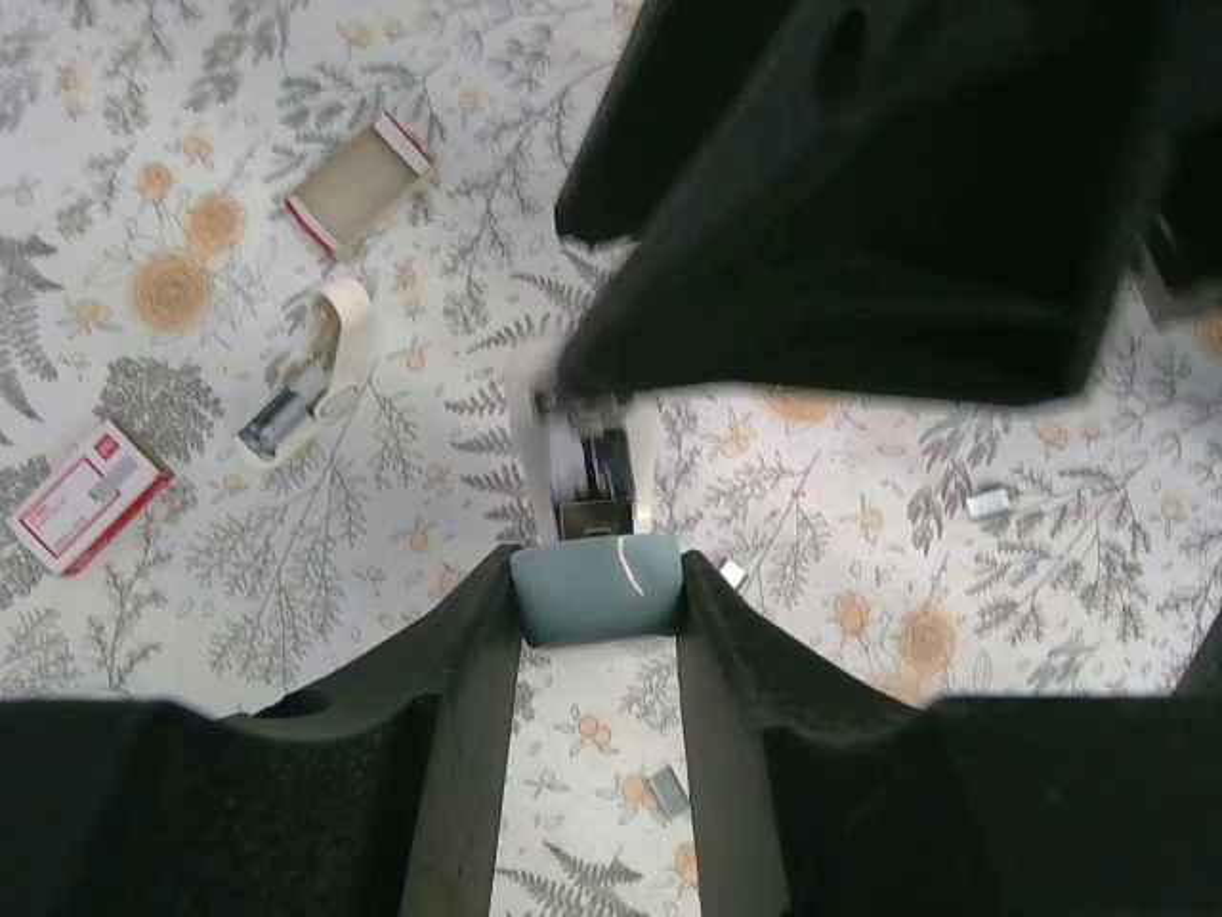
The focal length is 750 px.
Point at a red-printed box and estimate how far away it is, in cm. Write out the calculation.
Position in the image: (111, 476)
Edge pixels: (59, 470), (119, 530)
Size in the image = √((119 − 59)² + (530 − 470)²) = 85 px
Physical size ≈ 4.0 cm
Depth = focal length × physical size / size in the image = 750 × 4.0 / 85 = 35.3 cm
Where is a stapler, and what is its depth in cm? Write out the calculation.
Position in the image: (325, 377)
Edge pixels: (288, 364), (356, 402)
Size in the image = √((356 − 288)² + (402 − 364)²) = 78 px
Physical size ≈ 3.8 cm
Depth = focal length × physical size / size in the image = 750 × 3.8 / 78 = 36.5 cm
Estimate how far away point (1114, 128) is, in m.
0.068
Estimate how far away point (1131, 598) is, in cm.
35.9
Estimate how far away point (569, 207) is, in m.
0.141
